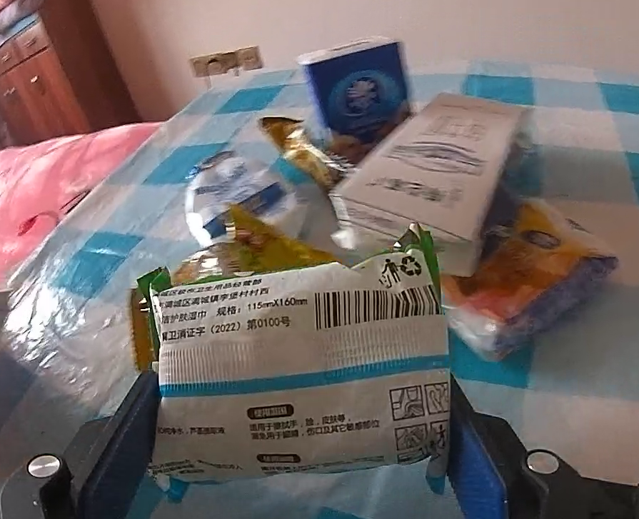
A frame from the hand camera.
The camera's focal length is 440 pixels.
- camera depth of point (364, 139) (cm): 24
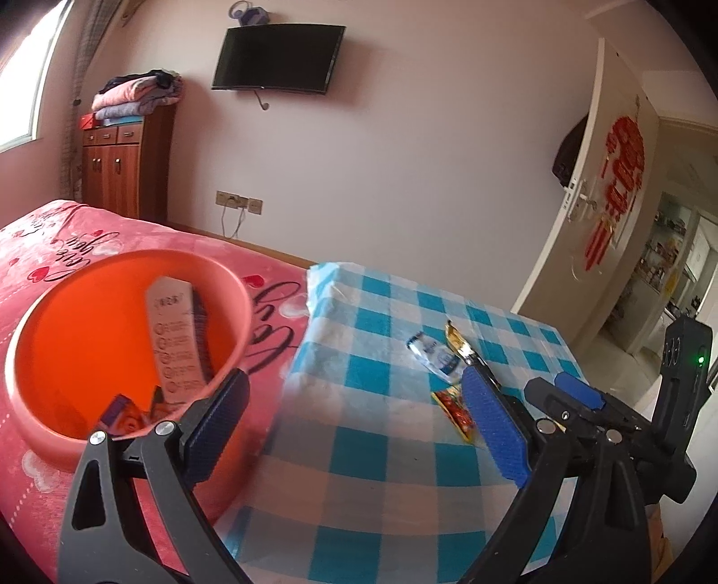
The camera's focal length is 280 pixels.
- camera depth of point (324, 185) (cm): 144
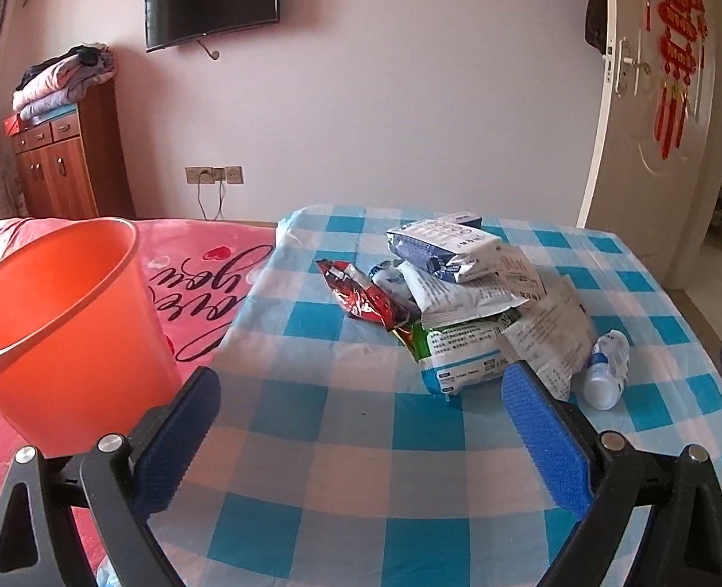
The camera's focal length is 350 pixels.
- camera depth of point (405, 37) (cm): 113
